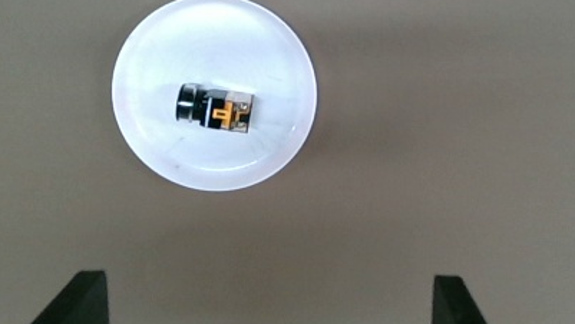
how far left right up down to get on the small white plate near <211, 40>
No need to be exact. left by 78 mm / up by 61 mm
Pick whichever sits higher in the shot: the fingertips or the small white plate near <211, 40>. the small white plate near <211, 40>
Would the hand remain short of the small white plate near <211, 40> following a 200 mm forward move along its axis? yes
